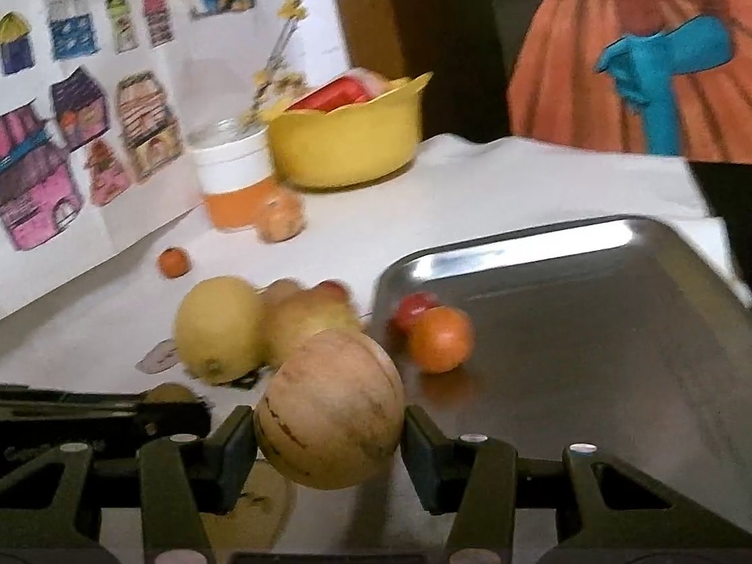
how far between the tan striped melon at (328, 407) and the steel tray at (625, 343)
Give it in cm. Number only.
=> 18.0
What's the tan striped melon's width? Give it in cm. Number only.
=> 3.7
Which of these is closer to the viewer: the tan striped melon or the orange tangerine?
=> tan striped melon
